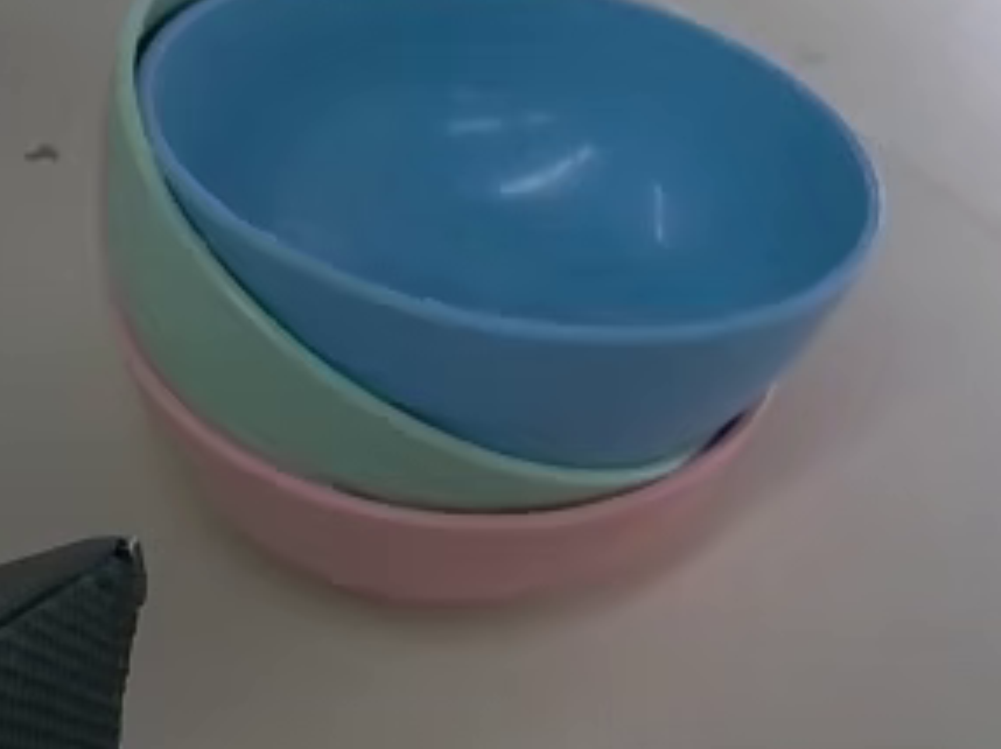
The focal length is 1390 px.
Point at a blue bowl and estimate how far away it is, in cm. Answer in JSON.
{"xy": [537, 204], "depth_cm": 31.4}
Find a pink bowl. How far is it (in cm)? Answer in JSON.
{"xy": [397, 554], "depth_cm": 24.1}
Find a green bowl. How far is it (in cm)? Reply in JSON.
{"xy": [225, 355], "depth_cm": 22.4}
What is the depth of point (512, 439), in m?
0.22
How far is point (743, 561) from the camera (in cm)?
29.0
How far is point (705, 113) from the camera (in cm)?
29.9
